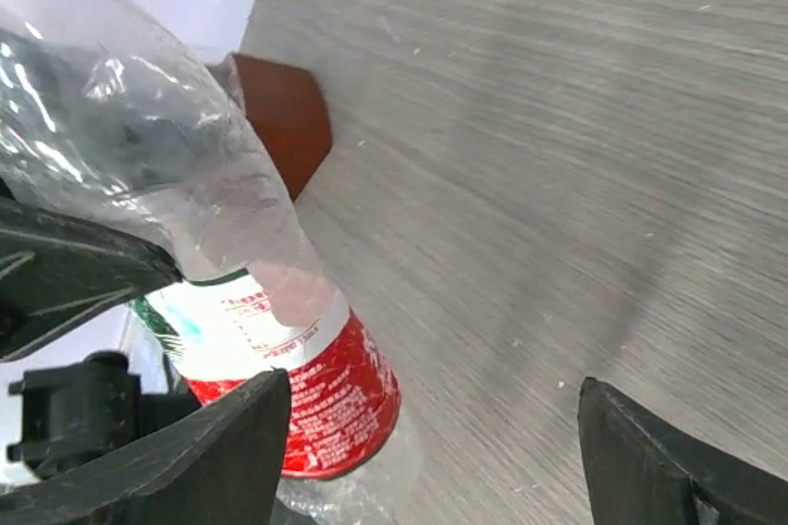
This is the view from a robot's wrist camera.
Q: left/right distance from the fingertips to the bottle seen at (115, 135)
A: 7.4 centimeters left
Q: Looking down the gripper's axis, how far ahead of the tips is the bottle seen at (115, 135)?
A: Roughly 4.7 centimeters
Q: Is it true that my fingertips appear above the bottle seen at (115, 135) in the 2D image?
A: No
